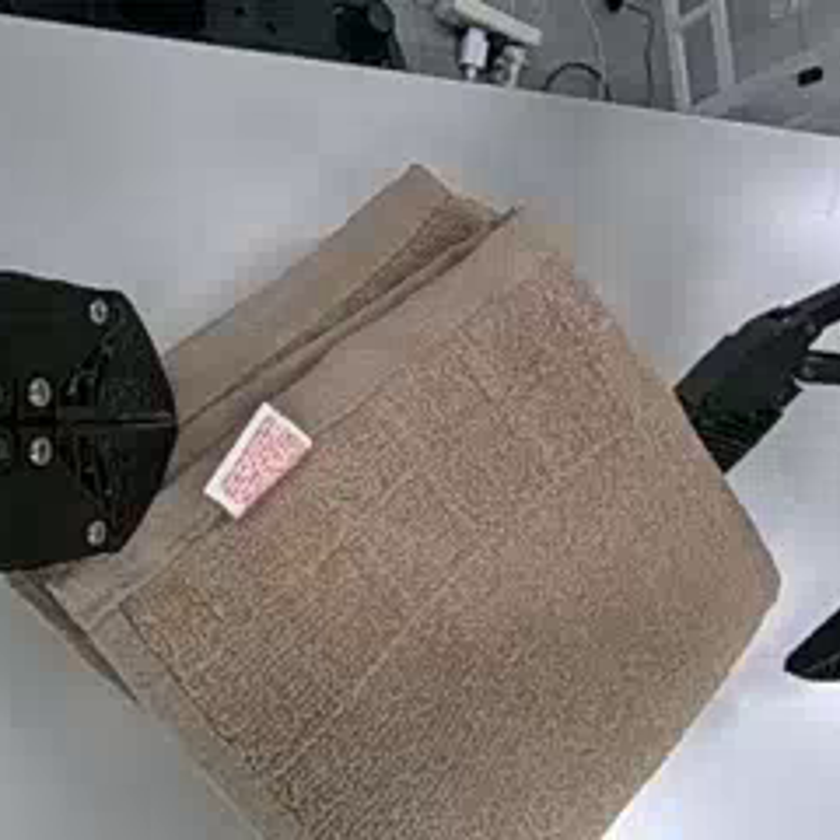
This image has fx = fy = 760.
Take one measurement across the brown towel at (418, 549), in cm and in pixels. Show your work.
Physical size ≈ 19.3 cm
Edges: (201, 333), (647, 778)
Size in pixels = √((647 − 201)² + (778 − 333)²) = 630 px
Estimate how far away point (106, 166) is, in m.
0.212
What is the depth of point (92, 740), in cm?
19.5
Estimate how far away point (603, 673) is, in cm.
23.0
